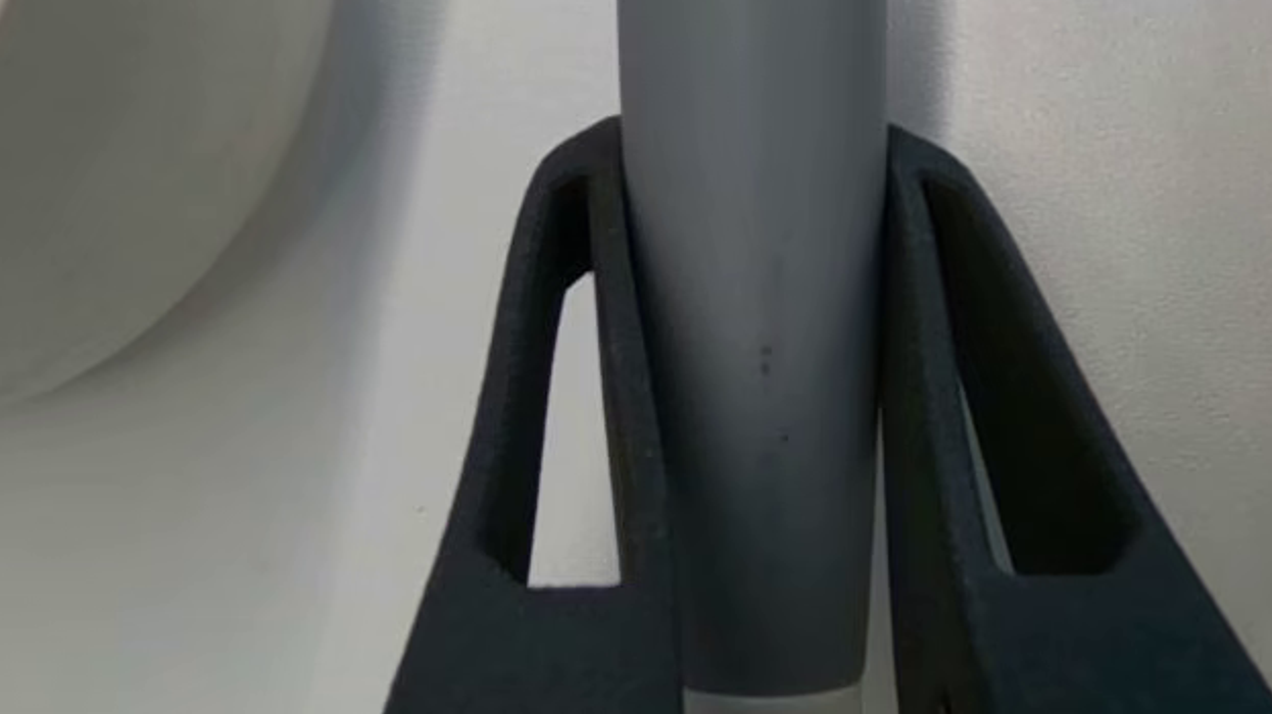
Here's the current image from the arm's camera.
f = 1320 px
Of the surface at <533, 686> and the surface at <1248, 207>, the surface at <533, 686> is higher.
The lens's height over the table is 14 cm.
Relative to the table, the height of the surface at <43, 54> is 5 cm.
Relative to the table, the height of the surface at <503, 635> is 6 cm.
